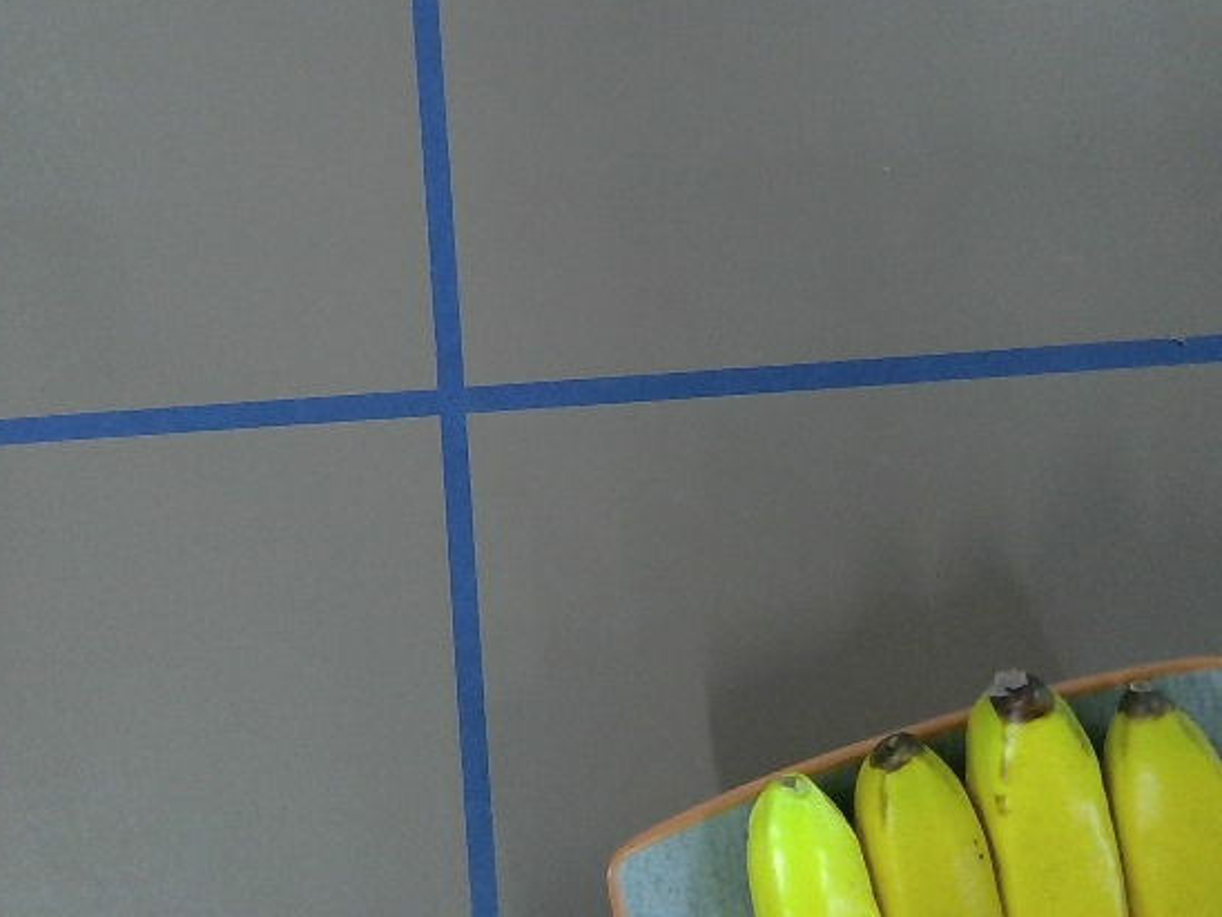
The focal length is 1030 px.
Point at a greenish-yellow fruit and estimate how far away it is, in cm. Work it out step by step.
Pixel: (808, 871)
Edges: (748, 845), (859, 845)
Size in pixels = 859 − 748 = 111 px
Physical size ≈ 3.2 cm
Distance = focal length × physical size / size in pixels = 1030 × 3.2 / 111 = 29.7 cm
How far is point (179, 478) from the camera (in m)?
0.40
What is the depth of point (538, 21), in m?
0.40
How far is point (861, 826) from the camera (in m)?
0.30
